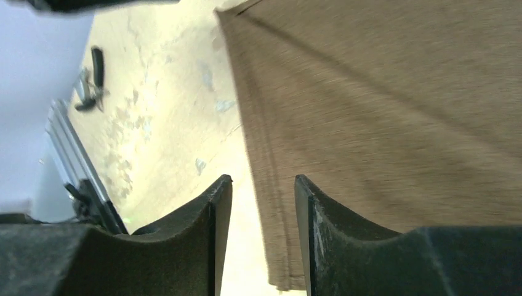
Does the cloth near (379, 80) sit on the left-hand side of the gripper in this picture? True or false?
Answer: false
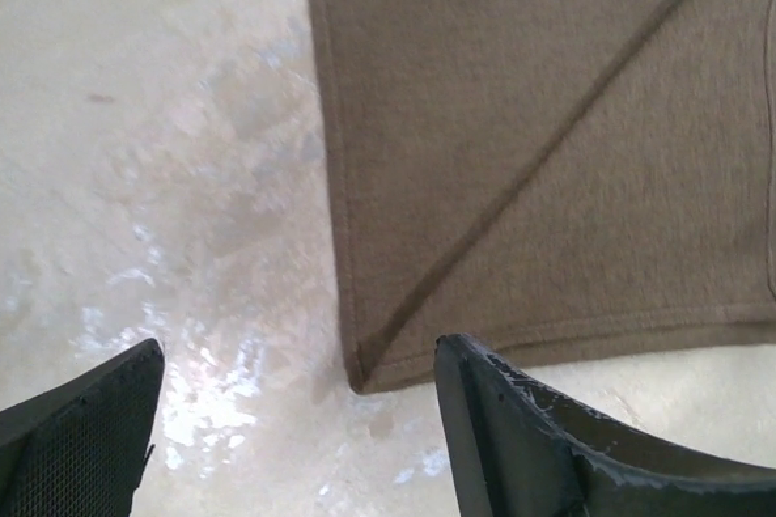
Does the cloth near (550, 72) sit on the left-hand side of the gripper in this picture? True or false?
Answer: false
